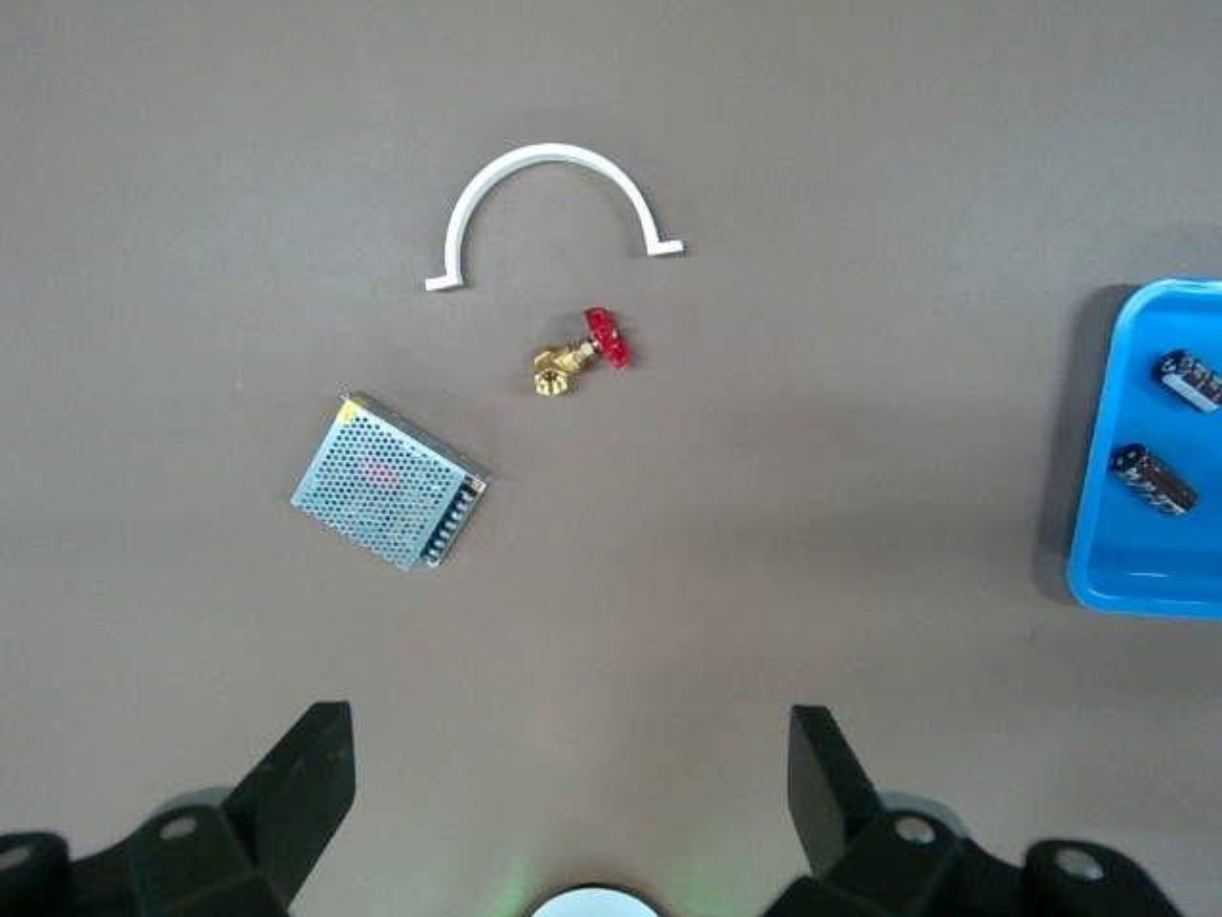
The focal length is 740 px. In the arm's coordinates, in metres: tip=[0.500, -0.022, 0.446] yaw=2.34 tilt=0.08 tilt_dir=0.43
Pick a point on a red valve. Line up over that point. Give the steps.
Red valve: pixel (604, 333)
Where the gripper would land: (619, 452)
Offset right in the picture ≈ -0.007 m
Offset up in the picture ≈ 0.096 m
Picture right, in the arm's axes = (cos(yaw), sin(yaw)) = (cos(2.34), sin(2.34)) = (-0.696, 0.718)
Picture up, in the arm's axes = (-sin(yaw), cos(yaw)) = (-0.718, -0.696)
Move = offset right × picture right + offset up × picture up = -0.007 × (-0.696, 0.718) + 0.096 × (-0.718, -0.696) = (-0.064, -0.072) m
Goal = tip + move = (0.500, -0.022) + (-0.064, -0.072) = (0.436, -0.094) m
Length of the move = √((-0.064)² + (-0.072)²) = 0.096 m
Lined up before the move (within 0.02 m)? 0.096 ≥ 0.02, so no
